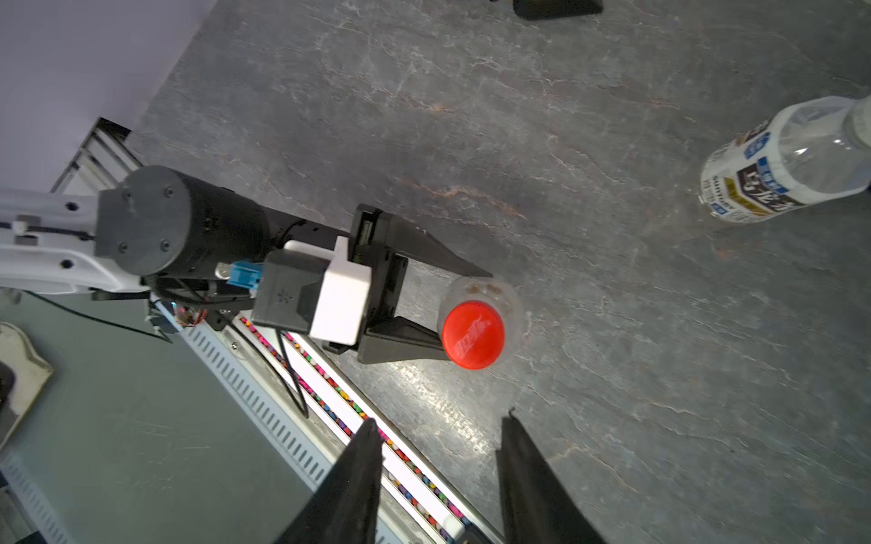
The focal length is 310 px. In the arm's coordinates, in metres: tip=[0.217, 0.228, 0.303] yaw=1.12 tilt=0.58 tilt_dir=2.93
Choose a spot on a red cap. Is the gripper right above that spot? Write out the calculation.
Red cap: at (473, 334)
Going straight down, the gripper lands at: (475, 331)
Error right in the image ≈ 0.009 m
Error up in the image ≈ 0.025 m
Image right, in the arm's axes = (cos(yaw), sin(yaw)) = (cos(1.12), sin(1.12)) = (0.436, 0.900)
Image up, in the arm's axes = (-sin(yaw), cos(yaw)) = (-0.900, 0.436)
Move = error right · image right + error up · image up = 0.009 · (0.436, 0.900) + 0.025 · (-0.900, 0.436) = (-0.019, 0.019) m
Target = tip + move = (0.217, 0.228) + (-0.019, 0.019) = (0.198, 0.247) m
Length of the move = √((-0.019)² + 0.019²) = 0.027 m
Lined up (within 0.02 m)? 0.027 ≥ 0.02, so no
